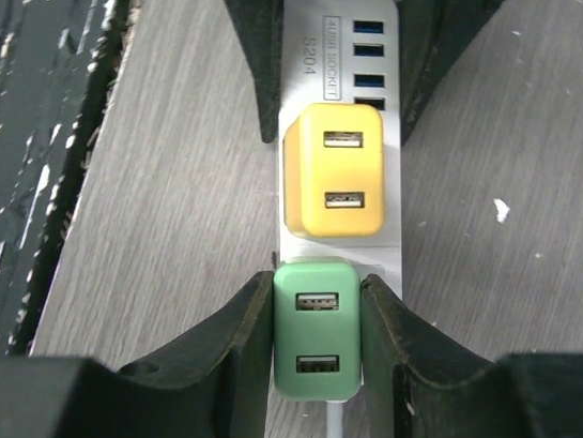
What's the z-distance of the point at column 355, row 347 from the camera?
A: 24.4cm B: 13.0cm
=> B
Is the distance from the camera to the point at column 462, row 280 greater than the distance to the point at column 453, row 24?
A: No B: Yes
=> B
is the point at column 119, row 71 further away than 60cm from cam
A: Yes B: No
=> B
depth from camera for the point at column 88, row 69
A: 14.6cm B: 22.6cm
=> B
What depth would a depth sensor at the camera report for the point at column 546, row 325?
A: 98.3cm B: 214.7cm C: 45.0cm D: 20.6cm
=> D
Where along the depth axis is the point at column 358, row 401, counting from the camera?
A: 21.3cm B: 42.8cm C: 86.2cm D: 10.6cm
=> A
